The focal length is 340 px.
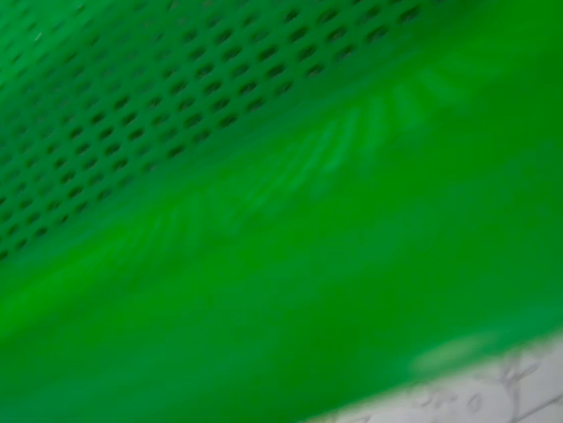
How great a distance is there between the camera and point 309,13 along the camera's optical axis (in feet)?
0.411

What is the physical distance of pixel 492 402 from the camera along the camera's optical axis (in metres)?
0.134

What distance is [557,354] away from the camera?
130mm

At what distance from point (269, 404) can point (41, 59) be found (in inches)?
6.18

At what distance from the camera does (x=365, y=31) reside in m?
0.126

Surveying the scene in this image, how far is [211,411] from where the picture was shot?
6.5 cm

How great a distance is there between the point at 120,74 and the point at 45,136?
0.045 m

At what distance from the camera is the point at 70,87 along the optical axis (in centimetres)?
13.5

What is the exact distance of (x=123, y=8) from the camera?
0.424 ft

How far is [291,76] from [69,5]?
99 mm

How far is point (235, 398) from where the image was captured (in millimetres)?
65

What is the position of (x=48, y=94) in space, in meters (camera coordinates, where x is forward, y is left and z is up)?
(0.136, 0.103, 0.048)

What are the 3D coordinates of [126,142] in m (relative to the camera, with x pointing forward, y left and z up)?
(0.136, 0.066, 0.028)

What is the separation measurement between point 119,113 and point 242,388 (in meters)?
0.116

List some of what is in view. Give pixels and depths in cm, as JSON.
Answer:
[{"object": "green basket", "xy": [128, 100], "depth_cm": 13.5}]
